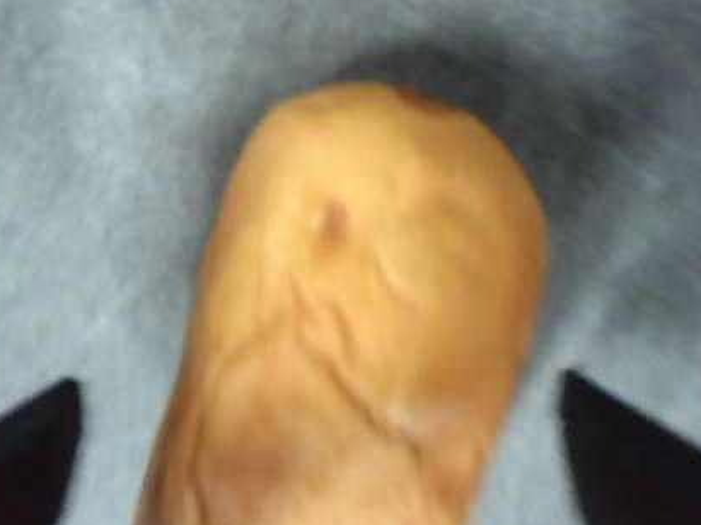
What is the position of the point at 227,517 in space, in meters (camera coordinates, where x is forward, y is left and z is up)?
(0.102, 0.016, -0.033)

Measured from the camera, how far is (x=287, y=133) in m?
0.102

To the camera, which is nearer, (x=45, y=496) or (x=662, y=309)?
(x=45, y=496)

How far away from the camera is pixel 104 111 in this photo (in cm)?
13.4

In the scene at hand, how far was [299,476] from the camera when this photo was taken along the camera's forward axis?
0.326 ft

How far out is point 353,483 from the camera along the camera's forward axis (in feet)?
0.325

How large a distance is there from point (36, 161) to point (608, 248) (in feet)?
0.339

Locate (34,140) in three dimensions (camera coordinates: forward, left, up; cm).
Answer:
(13.7, 5.8, 2.2)

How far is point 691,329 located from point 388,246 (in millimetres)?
72

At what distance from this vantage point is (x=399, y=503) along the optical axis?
100 millimetres

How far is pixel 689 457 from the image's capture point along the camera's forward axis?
9.5 cm

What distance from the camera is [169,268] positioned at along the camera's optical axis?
14.4cm

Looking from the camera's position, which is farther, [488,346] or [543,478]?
[543,478]

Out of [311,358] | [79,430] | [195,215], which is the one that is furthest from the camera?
[195,215]

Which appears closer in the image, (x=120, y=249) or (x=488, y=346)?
(x=488, y=346)

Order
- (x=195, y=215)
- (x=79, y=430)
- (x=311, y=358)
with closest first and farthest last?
1. (x=311, y=358)
2. (x=79, y=430)
3. (x=195, y=215)

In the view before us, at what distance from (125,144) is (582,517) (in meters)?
0.096

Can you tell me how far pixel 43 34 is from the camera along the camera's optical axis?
0.130 metres

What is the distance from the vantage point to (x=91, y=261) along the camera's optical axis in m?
0.145

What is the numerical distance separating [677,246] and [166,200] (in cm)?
9.0

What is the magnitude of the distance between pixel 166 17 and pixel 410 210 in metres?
0.061

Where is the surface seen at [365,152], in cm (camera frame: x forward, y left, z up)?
(9.7, -0.2, 1.4)
